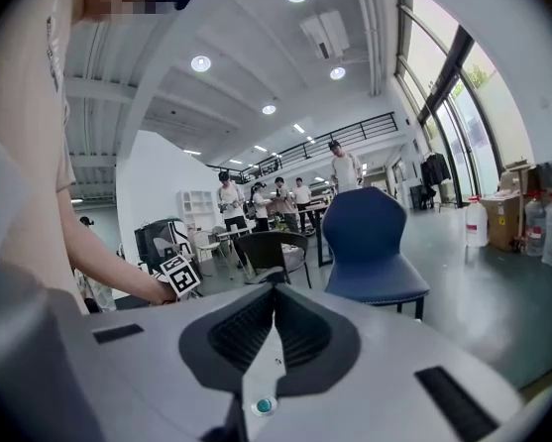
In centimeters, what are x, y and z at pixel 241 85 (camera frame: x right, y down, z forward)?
(-136.9, -524.8, 445.8)

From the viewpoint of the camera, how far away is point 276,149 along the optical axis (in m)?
7.995

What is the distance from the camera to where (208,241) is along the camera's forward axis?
3688 mm

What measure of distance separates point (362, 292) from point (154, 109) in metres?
7.974

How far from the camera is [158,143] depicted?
120.78 inches

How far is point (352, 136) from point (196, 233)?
21.604 ft

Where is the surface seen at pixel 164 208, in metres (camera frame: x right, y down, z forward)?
(-2.706, -0.264, 3.118)

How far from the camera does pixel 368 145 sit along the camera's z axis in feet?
15.108

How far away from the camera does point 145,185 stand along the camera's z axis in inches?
106.98

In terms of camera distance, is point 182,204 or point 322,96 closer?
point 182,204

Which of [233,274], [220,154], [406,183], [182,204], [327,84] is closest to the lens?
[233,274]

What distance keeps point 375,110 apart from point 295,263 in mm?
6909

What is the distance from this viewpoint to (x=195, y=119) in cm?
554.9

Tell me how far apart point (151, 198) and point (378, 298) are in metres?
4.101

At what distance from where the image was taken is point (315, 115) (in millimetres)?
5610

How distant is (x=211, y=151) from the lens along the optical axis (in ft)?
26.937

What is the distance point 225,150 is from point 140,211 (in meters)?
6.510

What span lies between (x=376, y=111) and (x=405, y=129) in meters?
1.609

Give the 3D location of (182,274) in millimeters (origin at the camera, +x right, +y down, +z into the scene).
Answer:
(-227, 133, 325)

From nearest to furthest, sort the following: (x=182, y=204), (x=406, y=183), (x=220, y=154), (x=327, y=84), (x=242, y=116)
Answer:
(x=182, y=204) < (x=406, y=183) < (x=327, y=84) < (x=242, y=116) < (x=220, y=154)

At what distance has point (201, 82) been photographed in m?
3.845

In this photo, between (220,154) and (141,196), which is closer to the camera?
(141,196)

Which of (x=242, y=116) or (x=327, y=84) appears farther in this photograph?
(x=242, y=116)
